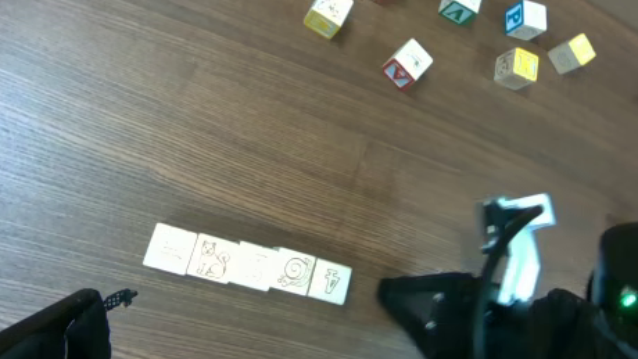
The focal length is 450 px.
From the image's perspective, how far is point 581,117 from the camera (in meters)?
0.50

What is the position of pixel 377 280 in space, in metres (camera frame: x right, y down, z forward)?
(0.051, 0.087, 0.395)

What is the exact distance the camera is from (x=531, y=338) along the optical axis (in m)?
0.28

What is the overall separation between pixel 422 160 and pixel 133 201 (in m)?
0.25

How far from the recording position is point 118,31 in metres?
0.35

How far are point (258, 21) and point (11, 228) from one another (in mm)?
247

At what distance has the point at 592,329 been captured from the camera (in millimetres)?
79

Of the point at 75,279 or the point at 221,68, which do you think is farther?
the point at 221,68

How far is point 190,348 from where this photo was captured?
1.119 feet

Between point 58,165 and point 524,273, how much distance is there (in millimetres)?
336

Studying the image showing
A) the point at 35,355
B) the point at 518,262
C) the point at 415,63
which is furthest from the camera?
the point at 415,63

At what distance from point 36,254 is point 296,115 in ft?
0.72

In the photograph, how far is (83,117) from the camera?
0.34 m

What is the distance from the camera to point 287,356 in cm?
36.3

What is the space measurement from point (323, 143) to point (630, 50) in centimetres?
43.4

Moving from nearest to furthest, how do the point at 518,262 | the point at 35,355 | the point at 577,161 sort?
the point at 35,355, the point at 518,262, the point at 577,161

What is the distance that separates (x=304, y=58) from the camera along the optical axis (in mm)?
401

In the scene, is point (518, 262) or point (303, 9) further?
point (303, 9)

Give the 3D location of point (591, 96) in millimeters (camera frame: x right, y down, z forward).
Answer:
(318, -97, 510)

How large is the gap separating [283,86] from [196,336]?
21.2 cm

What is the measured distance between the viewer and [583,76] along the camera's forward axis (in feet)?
1.67

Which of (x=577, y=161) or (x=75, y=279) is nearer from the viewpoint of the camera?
(x=75, y=279)

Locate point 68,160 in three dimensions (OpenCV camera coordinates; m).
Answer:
(-0.182, -0.014, 0.331)
